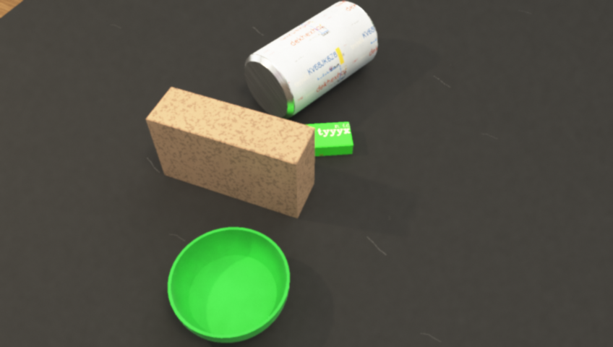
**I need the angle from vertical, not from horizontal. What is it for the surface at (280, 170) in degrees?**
0°.

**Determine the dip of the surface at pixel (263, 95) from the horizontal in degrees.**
90°.

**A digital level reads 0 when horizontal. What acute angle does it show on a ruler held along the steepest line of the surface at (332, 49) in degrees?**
44°.

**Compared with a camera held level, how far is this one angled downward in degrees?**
52°.

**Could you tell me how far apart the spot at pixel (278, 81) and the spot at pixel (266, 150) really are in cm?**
9.3 cm.

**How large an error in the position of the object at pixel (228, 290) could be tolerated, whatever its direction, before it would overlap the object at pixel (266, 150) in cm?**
3.9 cm.

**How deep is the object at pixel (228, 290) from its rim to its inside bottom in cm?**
2.4 cm.

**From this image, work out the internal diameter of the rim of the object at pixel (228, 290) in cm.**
8.1 cm.

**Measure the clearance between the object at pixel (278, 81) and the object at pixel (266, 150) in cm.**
4.9 cm.

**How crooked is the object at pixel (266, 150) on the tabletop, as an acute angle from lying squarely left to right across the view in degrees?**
21°.

